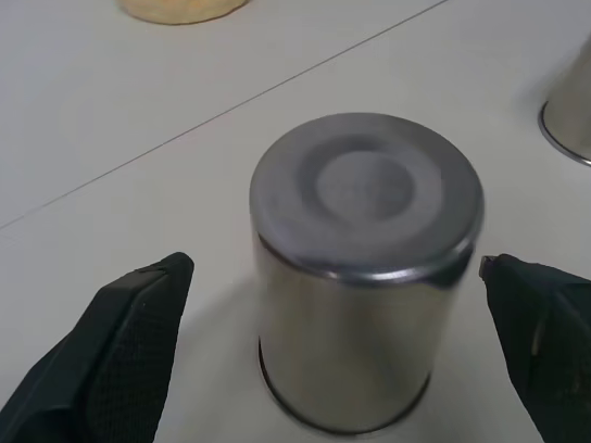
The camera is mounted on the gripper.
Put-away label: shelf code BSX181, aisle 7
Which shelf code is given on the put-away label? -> The shelf code is BSX181.
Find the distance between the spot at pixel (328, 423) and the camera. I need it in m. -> 0.127 meters.
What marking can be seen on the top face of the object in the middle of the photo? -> Concentric circles
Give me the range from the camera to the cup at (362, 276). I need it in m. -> 0.078 meters.
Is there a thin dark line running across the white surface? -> Yes, a thin dark line runs diagonally across the white surface.
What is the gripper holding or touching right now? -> The gripper doesn't appear to be holding or touching anything.
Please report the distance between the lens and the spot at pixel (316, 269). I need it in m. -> 0.079 meters.
